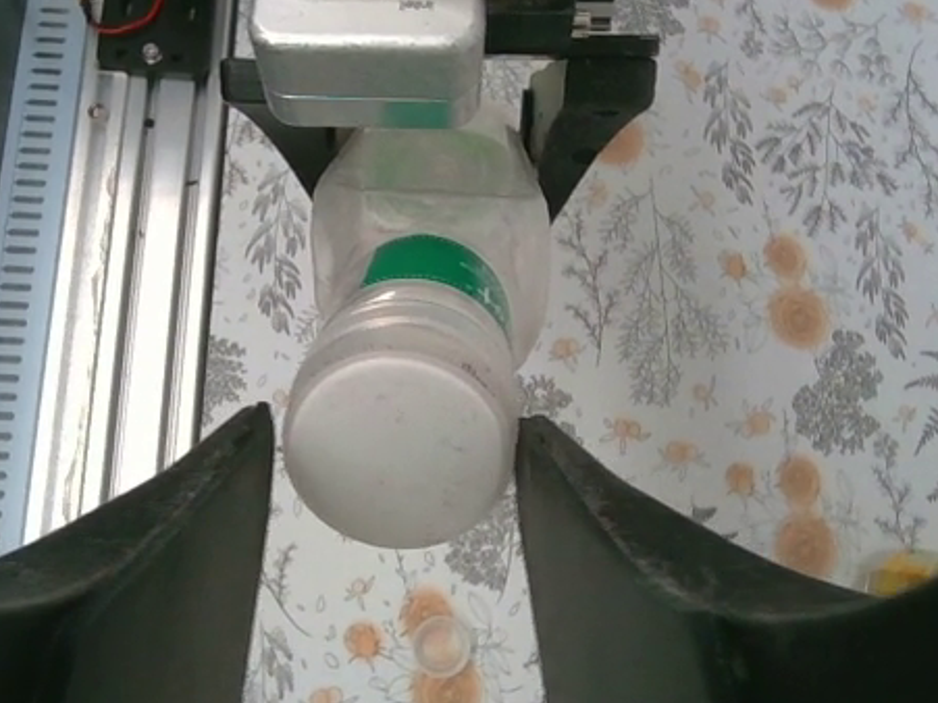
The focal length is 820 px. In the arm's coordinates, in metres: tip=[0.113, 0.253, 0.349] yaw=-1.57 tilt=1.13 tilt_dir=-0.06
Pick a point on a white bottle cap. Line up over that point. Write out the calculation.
White bottle cap: at (400, 441)
Spot straight below the gripper: (391, 430)
Gap right in the picture ≈ -0.001 m
Gap up in the picture ≈ -0.004 m
Picture right, in the arm's axes = (cos(yaw), sin(yaw)) = (cos(-1.57), sin(-1.57)) = (0.001, -1.000)
Picture up, in the arm's axes = (-sin(yaw), cos(yaw)) = (1.000, 0.001)
Move = gap right × picture right + gap up × picture up = -0.001 × (0.001, -1.000) + (-0.004) × (1.000, 0.001) = (-0.004, 0.001) m
Goal = tip + move = (0.113, 0.253) + (-0.004, 0.001) = (0.109, 0.254) m
Length of the move = √((-0.004)² + 0.001²) = 0.004 m
Lined up to begin with (within 0.02 m)? 0.004 < 0.02, so yes
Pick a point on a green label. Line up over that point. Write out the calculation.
Green label: at (419, 256)
Spot straight below the gripper: (391, 430)
Gap right in the picture ≈ 0.006 m
Gap up in the picture ≈ 0.036 m
Picture right, in the arm's axes = (cos(yaw), sin(yaw)) = (cos(-1.57), sin(-1.57)) = (0.001, -1.000)
Picture up, in the arm's axes = (-sin(yaw), cos(yaw)) = (1.000, 0.001)
Move = gap right × picture right + gap up × picture up = 0.006 × (0.001, -1.000) + 0.036 × (1.000, 0.001) = (0.036, -0.006) m
Goal = tip + move = (0.113, 0.253) + (0.036, -0.006) = (0.149, 0.247) m
Length of the move = √(0.036² + (-0.006)²) = 0.036 m
Lined up to begin with (within 0.02 m)? 0.036 ≥ 0.02, so no
